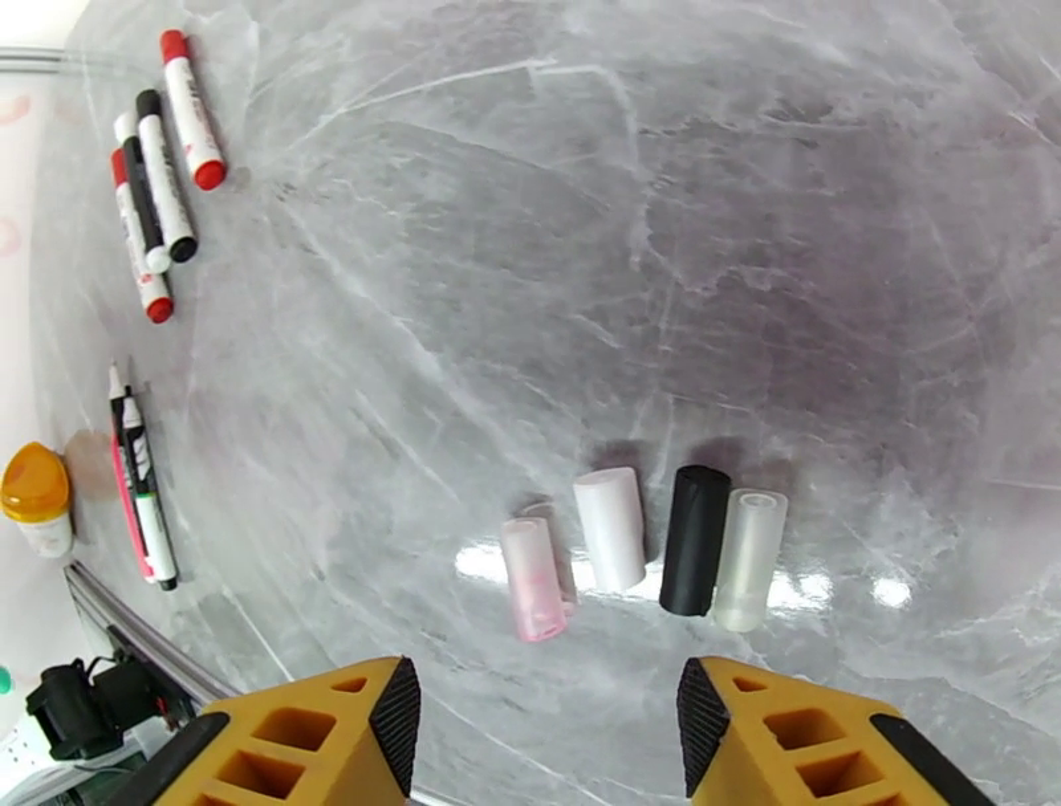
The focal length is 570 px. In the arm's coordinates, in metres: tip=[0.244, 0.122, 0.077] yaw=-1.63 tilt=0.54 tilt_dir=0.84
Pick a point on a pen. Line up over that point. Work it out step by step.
Pen: at (126, 415)
Going straight down, the gripper lands at: (652, 557)
Gap right in the image ≈ -0.314 m
Gap up in the image ≈ 0.018 m
Image right, in the arm's axes = (cos(yaw), sin(yaw)) = (cos(-1.63), sin(-1.63)) = (-0.059, -0.998)
Image up, in the arm's axes = (-sin(yaw), cos(yaw)) = (0.998, -0.059)
Move = gap right × image right + gap up × image up = -0.314 × (-0.059, -0.998) + 0.018 × (0.998, -0.059) = (0.036, 0.312) m
Target = tip + move = (0.244, 0.122) + (0.036, 0.312) = (0.280, 0.434) m
Distance to move = √(0.036² + 0.312²) = 0.314 m
Lined up before the move (within 0.02 m)? 0.314 ≥ 0.02, so no
